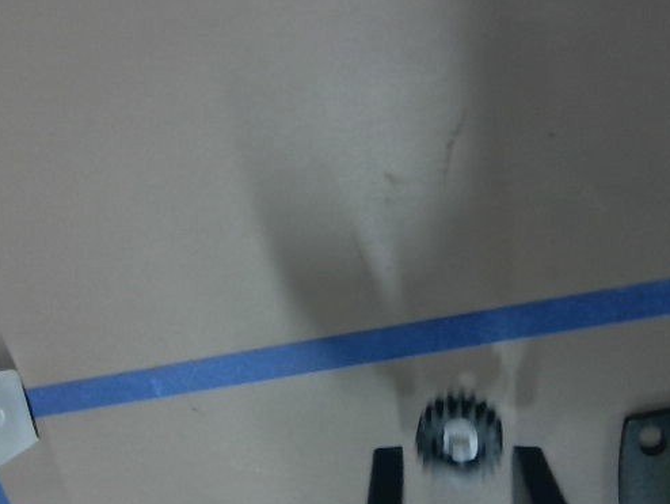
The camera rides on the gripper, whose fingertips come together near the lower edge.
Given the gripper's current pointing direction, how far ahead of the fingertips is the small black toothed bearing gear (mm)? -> Roughly 13 mm
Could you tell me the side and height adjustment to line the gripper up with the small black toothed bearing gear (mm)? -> Right 2 mm, up 8 mm
